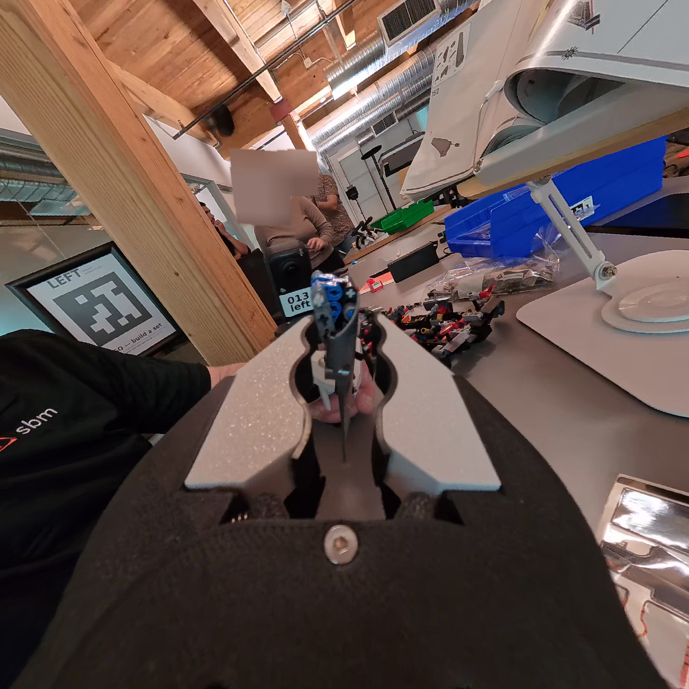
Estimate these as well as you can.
Q1. depth from camera for the point at (672, 110)
A1. 15.4 centimeters

Q2. The point at (189, 106) is how far from the camera?
A2. 408.8 centimeters

Q3. In terms of distance to the camera, which is greater: the point at (688, 193) or the point at (620, 376)?
A3. the point at (688, 193)

Q4. Estimate the camera's range to the point at (661, 298).
A4. 24.9 centimeters

Q5. How distant is the point at (688, 193) from the point at (620, 376)?
A5. 42.7 centimeters

Q6. At what distance from the camera does the point at (215, 57) appear?
A6. 350.2 centimeters

Q7. Calculate the distance from the point at (672, 110) to the point at (215, 57).
A7. 504.4 centimeters

Q8. Camera distance of the point at (88, 310)?
A8. 77.0 centimeters

